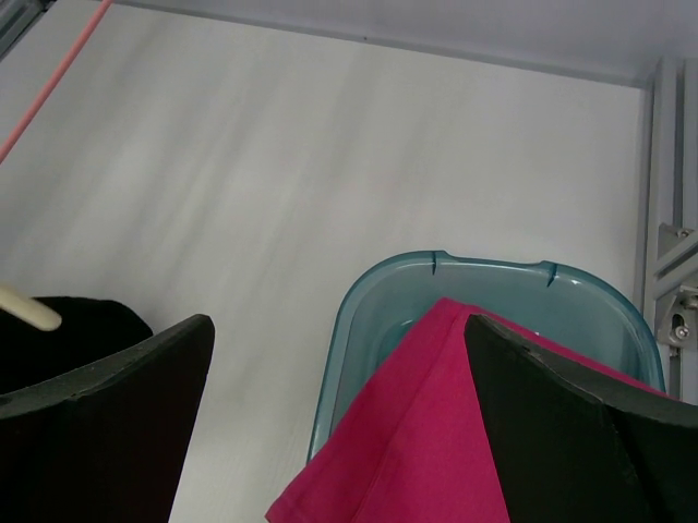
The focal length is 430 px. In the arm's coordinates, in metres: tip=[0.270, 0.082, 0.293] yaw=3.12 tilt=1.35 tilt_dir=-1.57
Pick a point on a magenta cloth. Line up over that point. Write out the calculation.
Magenta cloth: at (406, 458)
Where the gripper would land: (370, 414)
Offset right in the picture ≈ 0.027 m
Offset up in the picture ≈ -0.031 m
Picture right, in the arm's axes = (cos(yaw), sin(yaw)) = (cos(3.12), sin(3.12)) = (-1.000, 0.022)
Picture up, in the arm's axes = (-sin(yaw), cos(yaw)) = (-0.022, -1.000)
Move = offset right × picture right + offset up × picture up = 0.027 × (-1.000, 0.022) + (-0.031) × (-0.022, -1.000) = (-0.026, 0.032) m
New position = tip + move = (0.270, 0.082) + (-0.026, 0.032) = (0.244, 0.114) m
Length of the move = √((-0.026)² + 0.032²) = 0.041 m
Lined up before the move (within 0.02 m)? 0.041 ≥ 0.02, so no
